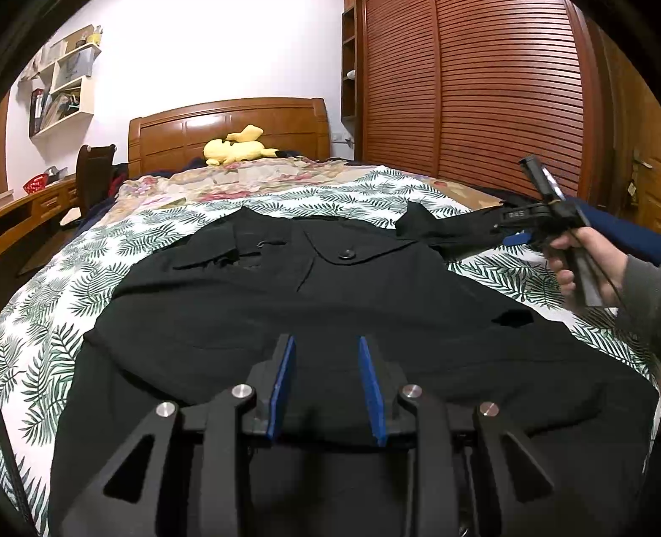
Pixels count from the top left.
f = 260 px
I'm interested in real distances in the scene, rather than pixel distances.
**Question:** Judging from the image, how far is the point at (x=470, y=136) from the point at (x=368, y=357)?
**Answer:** 107.6 cm.

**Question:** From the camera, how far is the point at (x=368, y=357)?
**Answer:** 10.2 cm.

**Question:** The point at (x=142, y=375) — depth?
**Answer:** 15.7 cm.

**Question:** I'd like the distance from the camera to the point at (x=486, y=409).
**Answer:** 6.3 cm.

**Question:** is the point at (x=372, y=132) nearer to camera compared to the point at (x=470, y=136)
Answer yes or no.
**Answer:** No.

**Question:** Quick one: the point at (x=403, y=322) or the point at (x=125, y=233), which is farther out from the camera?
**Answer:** The point at (x=125, y=233).

